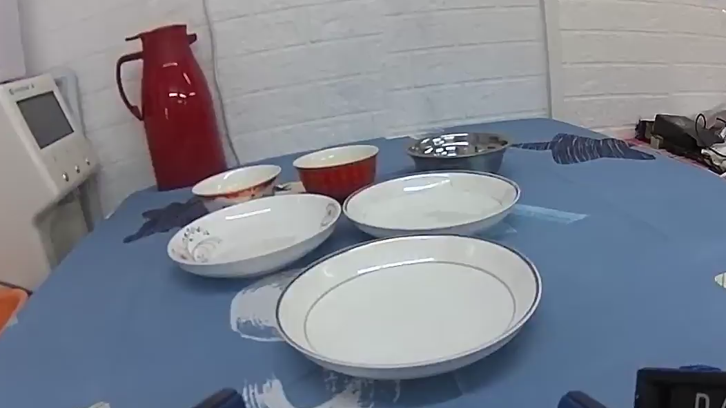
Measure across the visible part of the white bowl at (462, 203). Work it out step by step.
Real span: about 17.7 cm
Opposite edges: (343, 206), (516, 201)
Span in the image = sqrt((516 - 343)^2 + (206 - 201)^2) = 173 px
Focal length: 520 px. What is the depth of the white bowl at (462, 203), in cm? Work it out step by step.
Depth = focal length * real span / span in the image = 520 * 17.7 / 173 = 53.2 cm
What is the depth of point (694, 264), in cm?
39.0
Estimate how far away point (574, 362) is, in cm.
30.1
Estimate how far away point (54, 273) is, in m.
0.545
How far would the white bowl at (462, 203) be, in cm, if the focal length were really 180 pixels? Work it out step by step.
Depth = focal length * real span / span in the image = 180 * 17.7 / 173 = 18.4 cm
